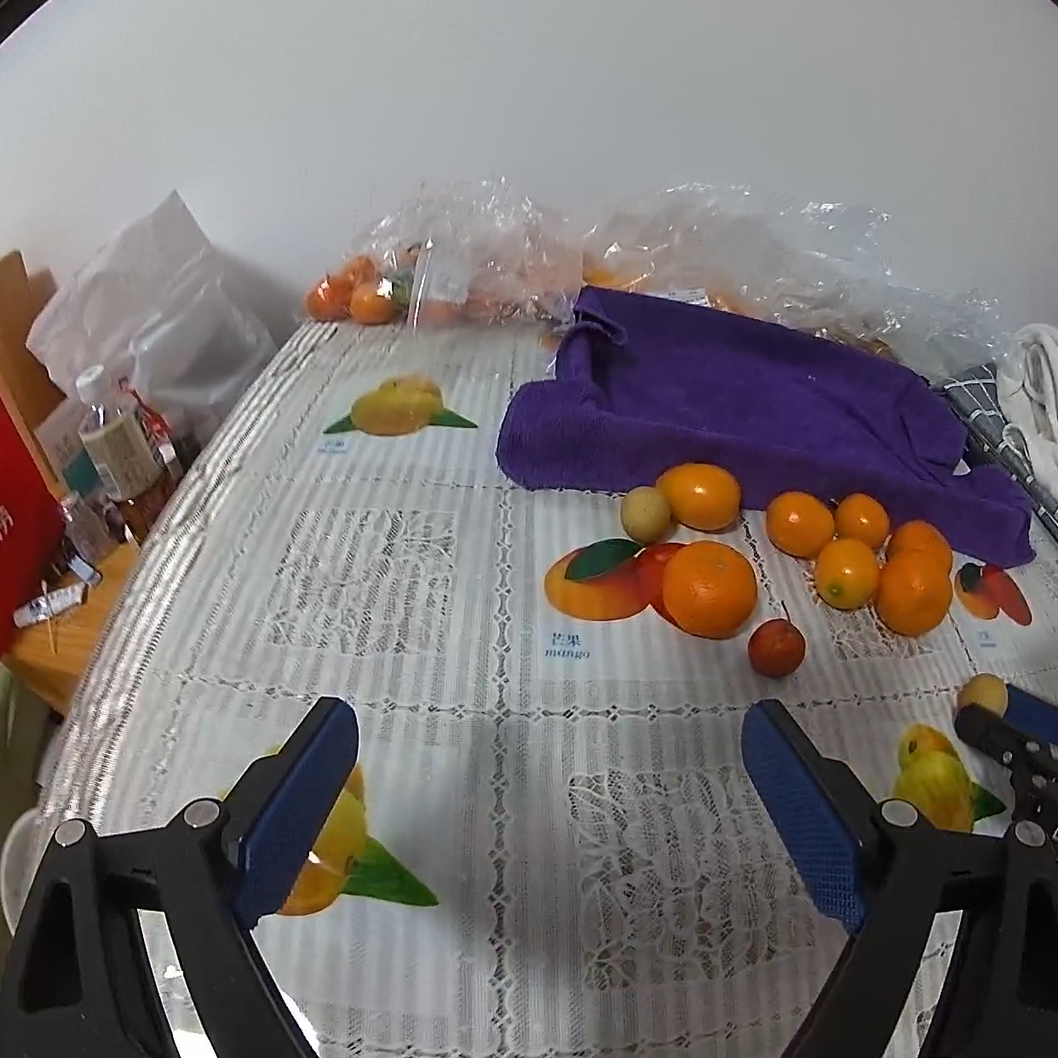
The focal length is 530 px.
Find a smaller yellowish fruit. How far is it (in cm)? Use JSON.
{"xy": [645, 514], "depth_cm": 23.1}
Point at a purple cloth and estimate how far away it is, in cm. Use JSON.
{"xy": [659, 383], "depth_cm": 33.9}
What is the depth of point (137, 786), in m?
0.132
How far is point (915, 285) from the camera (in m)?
0.436
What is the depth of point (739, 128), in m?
0.342
